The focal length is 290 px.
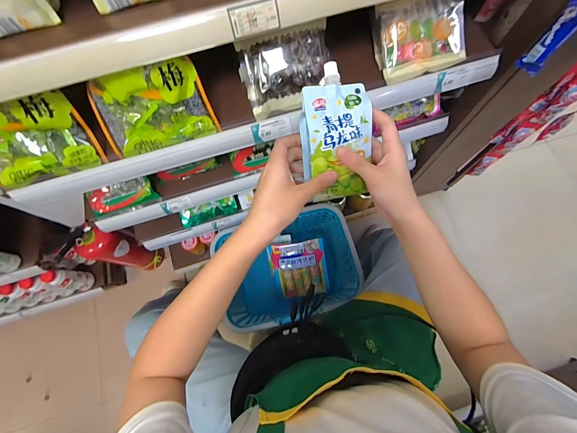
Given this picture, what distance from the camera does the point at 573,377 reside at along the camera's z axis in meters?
1.029

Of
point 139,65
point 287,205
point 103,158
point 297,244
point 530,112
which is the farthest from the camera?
point 297,244

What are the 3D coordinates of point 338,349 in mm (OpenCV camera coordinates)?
(97, 260, 587)

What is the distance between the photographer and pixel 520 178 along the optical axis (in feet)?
4.458

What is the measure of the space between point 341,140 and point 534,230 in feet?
4.855

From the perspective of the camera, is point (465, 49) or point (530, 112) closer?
point (465, 49)

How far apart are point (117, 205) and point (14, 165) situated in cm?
21.9

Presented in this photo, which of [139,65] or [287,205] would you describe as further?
[139,65]

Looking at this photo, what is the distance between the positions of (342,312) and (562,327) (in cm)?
134.6

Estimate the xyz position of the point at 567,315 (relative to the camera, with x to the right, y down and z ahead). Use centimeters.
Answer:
(124.8, 43.8, 134.4)

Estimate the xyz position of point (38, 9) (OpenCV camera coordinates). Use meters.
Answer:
(-0.291, -0.241, 0.326)

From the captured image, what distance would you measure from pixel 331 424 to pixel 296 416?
3.8 cm

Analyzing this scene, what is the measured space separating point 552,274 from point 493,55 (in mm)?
1277

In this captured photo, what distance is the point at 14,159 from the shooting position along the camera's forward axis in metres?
0.439

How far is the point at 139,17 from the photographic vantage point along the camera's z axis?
35.6 centimetres

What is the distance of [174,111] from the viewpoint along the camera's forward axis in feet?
1.457

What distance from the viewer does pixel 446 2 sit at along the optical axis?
19.23 inches

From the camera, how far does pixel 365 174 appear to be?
0.356 m

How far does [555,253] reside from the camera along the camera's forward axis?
131.6 cm

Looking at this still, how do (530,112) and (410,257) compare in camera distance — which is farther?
(530,112)

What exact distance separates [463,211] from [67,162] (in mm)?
1708

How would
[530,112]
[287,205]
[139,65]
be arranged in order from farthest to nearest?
[530,112], [139,65], [287,205]

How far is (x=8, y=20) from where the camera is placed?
32.5 cm
